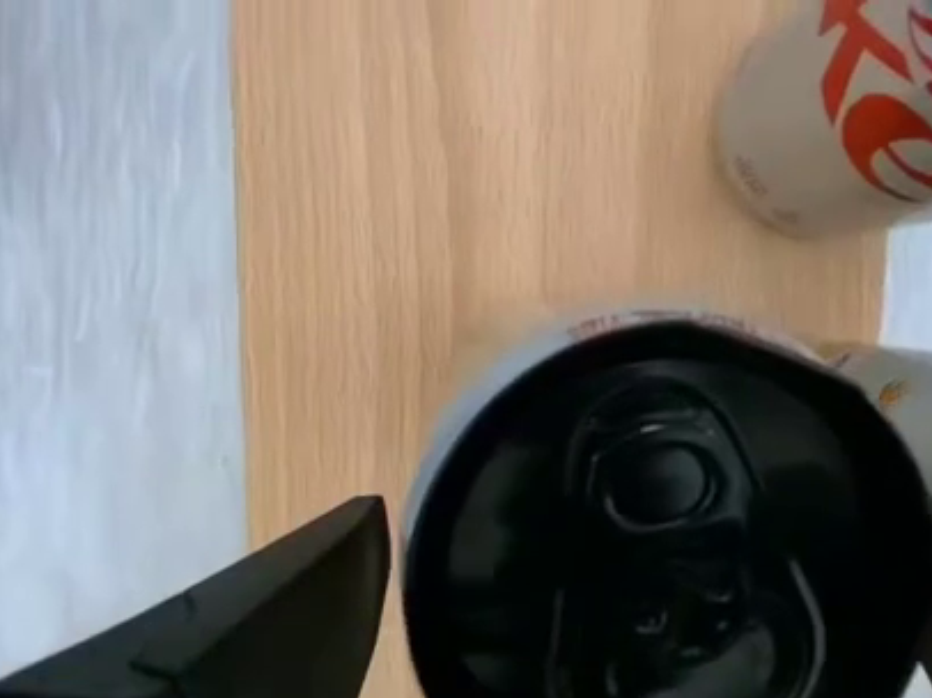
Prompt: How far are you from the black-topped can near (659,552)? Measure from the fingertips. Measure in millimetres.
Response: Roughly 25 millimetres

